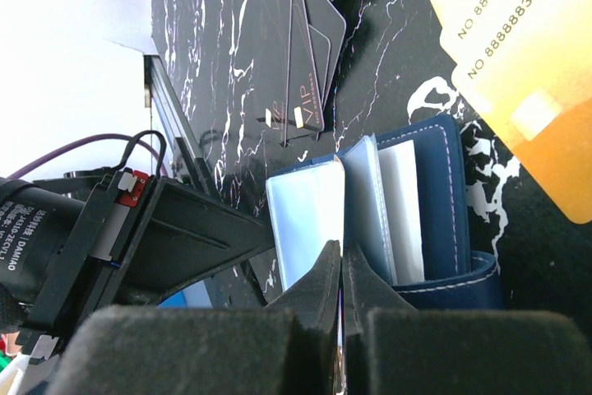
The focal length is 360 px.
Centering the tool tip on the orange credit card located at (565, 78) calls for a sideways translation of 0.051 metres to the right.
